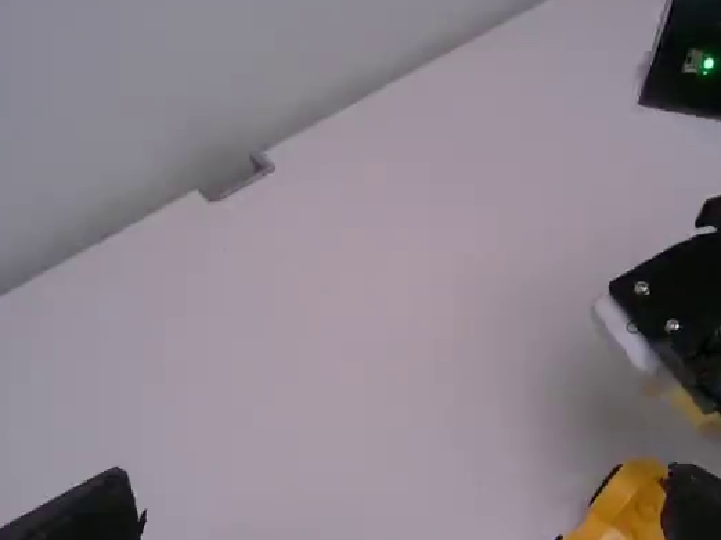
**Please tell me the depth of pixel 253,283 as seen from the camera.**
About 398 millimetres.

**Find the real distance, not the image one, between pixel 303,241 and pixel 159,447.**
About 178 millimetres.

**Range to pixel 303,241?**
About 420 millimetres.

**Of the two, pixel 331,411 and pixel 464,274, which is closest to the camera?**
Pixel 331,411.

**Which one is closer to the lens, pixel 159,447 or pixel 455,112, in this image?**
Pixel 159,447.

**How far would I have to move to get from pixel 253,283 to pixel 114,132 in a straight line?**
About 172 millimetres.

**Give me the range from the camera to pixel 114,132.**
About 443 millimetres.

